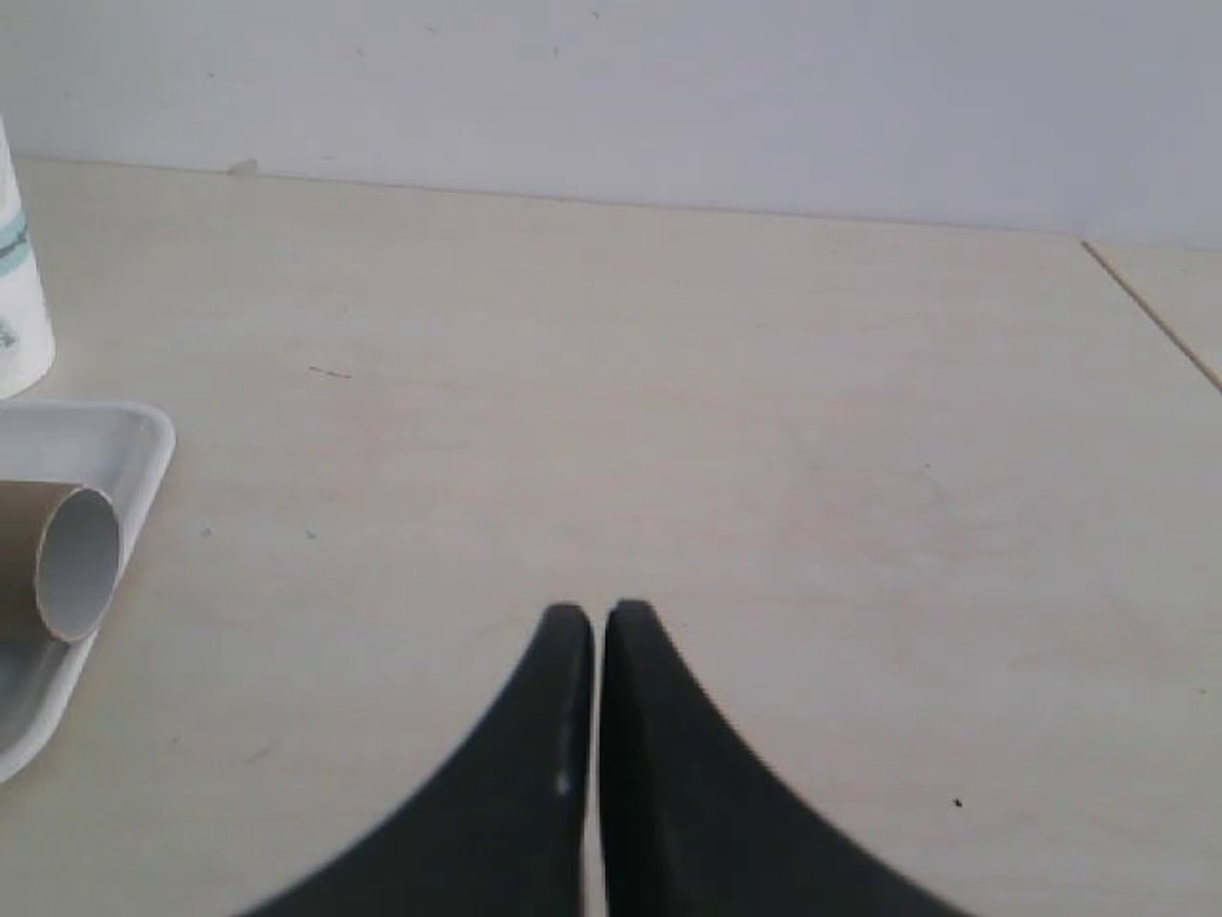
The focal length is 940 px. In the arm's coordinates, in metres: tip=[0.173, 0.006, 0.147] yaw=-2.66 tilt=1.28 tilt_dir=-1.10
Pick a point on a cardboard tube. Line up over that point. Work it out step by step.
Cardboard tube: pixel (62, 539)
Spot straight below the gripper: below the picture
Gap right in the picture ≈ -0.170 m
Gap up in the picture ≈ 0.150 m
Picture right, in the arm's axes = (cos(yaw), sin(yaw)) = (cos(-2.66), sin(-2.66)) = (-0.886, -0.463)
Picture up, in the arm's axes = (-sin(yaw), cos(yaw)) = (0.463, -0.886)
Move = gap right · picture right + gap up · picture up = -0.170 · (-0.886, -0.463) + 0.150 · (0.463, -0.886) = (0.220, -0.054) m
Target = tip + move = (0.173, 0.006) + (0.220, -0.054) = (0.393, -0.048) m
Length of the move = √(0.220² + (-0.054)²) = 0.227 m
Lined up before moving (within 0.02 m)? 0.227 ≥ 0.02, so no
